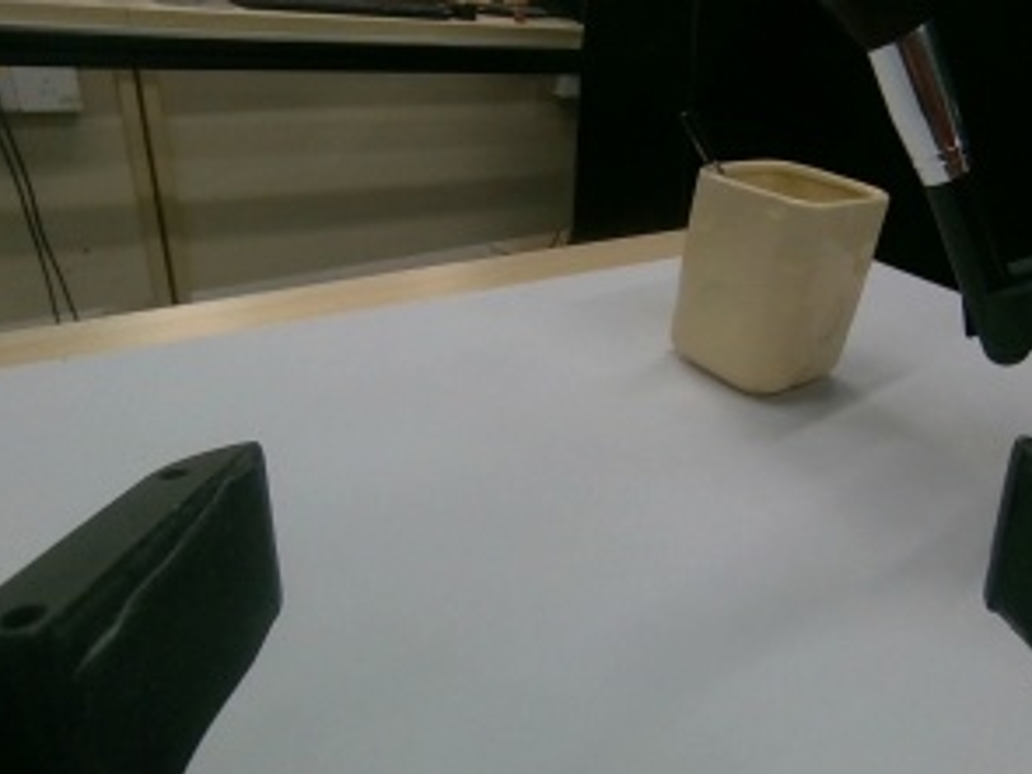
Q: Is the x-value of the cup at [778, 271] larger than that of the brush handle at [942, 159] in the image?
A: No.
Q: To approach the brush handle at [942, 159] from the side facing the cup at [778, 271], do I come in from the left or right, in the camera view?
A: Left.
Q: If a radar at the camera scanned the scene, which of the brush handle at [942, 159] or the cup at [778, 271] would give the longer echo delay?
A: The cup.
